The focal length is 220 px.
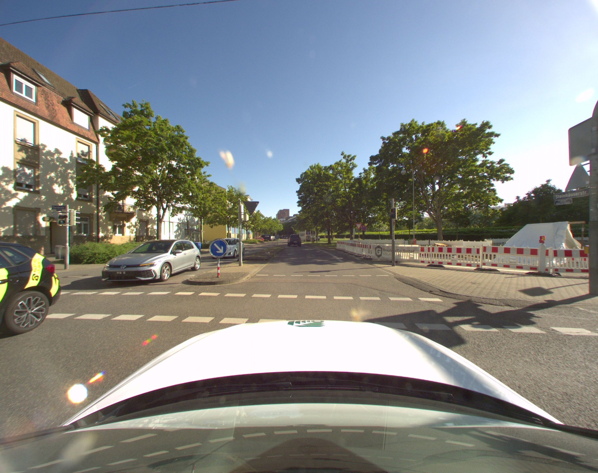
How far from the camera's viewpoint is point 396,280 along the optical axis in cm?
771

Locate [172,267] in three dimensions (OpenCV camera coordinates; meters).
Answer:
(-4.84, 1.17, 8.32)

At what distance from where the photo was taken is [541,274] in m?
8.32

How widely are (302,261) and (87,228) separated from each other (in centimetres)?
2280

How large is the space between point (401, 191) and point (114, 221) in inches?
1269

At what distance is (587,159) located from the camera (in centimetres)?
580

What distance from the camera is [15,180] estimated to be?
1624cm

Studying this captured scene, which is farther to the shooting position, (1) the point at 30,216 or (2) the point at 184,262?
(1) the point at 30,216

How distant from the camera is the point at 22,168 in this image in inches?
661

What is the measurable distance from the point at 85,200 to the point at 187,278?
2176 centimetres

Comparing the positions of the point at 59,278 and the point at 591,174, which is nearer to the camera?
the point at 59,278

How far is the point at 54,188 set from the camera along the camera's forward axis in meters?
18.8

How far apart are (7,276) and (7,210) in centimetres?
2077

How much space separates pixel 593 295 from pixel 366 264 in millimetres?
7537

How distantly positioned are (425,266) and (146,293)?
11.6m

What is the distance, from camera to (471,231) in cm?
4037

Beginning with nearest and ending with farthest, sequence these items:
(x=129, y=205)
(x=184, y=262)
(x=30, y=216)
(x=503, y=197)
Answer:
(x=184, y=262) < (x=30, y=216) < (x=503, y=197) < (x=129, y=205)

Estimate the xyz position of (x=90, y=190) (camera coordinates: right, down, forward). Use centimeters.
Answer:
(-2098, -431, 2210)

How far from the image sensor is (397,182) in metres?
24.4

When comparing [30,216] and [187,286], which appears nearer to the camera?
[187,286]

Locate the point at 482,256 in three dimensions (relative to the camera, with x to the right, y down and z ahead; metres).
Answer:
(13.34, 1.59, 16.66)

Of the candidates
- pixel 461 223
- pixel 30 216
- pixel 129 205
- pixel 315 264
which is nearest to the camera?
pixel 315 264

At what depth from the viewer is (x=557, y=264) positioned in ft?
35.6
